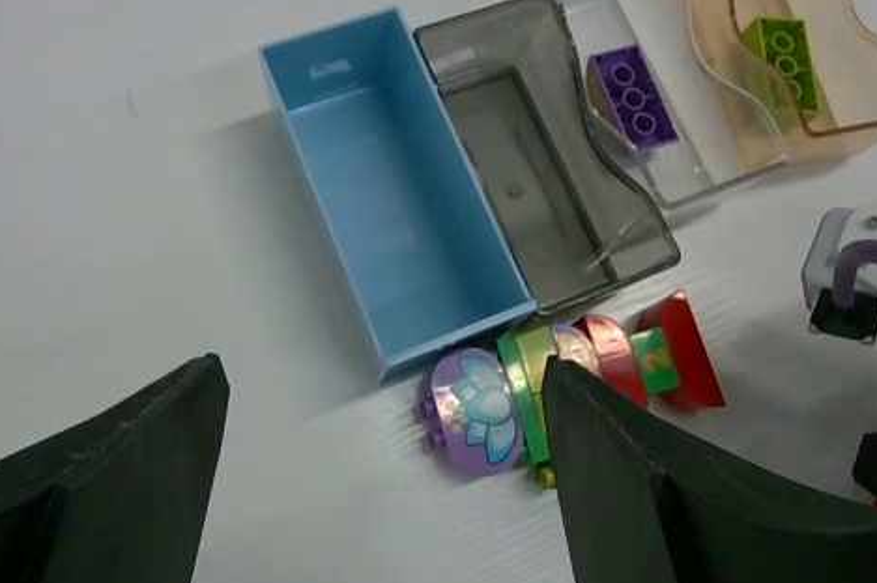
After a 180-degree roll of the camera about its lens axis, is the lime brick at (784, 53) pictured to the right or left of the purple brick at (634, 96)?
Left
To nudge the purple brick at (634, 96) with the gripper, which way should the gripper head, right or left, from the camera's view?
Right
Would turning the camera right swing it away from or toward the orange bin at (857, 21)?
Toward
